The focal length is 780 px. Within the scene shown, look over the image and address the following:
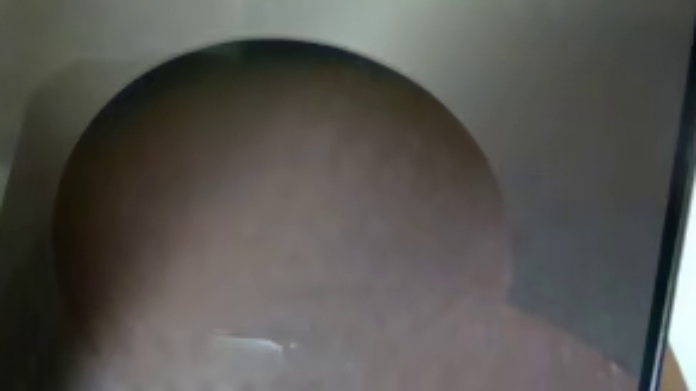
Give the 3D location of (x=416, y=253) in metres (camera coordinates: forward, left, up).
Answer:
(0.080, -0.007, -0.006)

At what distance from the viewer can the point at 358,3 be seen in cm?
7.1

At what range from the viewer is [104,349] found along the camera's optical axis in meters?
0.083

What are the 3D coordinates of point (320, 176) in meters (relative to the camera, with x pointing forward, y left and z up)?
(0.077, 0.003, 0.002)

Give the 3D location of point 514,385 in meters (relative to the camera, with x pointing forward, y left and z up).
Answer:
(0.085, -0.018, -0.020)

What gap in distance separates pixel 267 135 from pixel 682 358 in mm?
1034

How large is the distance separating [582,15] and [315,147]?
2.8 centimetres

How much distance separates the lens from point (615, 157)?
7.6 centimetres

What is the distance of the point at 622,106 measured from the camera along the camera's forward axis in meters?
0.075

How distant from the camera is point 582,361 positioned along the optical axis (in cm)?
8.4

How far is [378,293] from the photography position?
0.081m

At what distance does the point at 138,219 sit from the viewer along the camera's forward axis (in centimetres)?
7.8

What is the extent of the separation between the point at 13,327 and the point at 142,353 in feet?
0.046

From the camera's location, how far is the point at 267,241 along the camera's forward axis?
79 millimetres

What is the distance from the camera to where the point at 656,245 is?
79mm
